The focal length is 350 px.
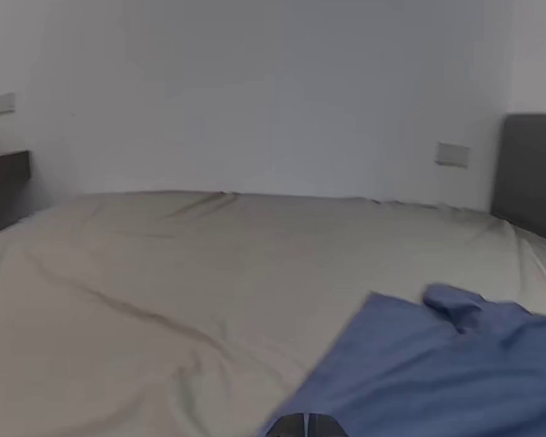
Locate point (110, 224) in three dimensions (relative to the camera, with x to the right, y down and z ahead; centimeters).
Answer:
(-50.3, 0.8, 103.7)

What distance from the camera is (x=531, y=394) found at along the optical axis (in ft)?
1.007

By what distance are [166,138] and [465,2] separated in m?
1.509

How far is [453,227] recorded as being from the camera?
115.7 centimetres

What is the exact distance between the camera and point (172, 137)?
1479mm

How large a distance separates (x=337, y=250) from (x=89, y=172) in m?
1.222

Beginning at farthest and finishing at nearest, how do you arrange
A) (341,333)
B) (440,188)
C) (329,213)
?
(440,188) > (329,213) > (341,333)

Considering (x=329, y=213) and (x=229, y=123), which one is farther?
(x=229, y=123)

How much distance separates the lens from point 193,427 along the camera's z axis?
0.313 metres

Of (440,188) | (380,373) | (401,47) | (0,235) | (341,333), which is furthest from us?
(440,188)

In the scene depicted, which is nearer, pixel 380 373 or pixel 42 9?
pixel 380 373

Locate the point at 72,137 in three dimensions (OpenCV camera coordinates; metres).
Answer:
(-0.916, -0.388, 1.458)

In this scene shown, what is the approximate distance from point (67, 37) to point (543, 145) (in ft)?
6.848

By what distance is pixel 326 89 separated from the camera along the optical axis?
4.744 ft

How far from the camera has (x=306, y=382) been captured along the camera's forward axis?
0.385 m

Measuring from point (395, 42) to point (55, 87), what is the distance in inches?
60.11

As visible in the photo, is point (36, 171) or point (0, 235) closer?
point (0, 235)

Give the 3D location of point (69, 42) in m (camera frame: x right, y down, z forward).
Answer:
(-0.930, -0.819, 1.350)

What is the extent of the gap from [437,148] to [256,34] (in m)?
0.946

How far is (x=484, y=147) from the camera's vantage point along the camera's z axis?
150.3 centimetres

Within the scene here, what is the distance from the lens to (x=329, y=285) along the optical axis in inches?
26.18

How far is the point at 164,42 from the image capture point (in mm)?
1377
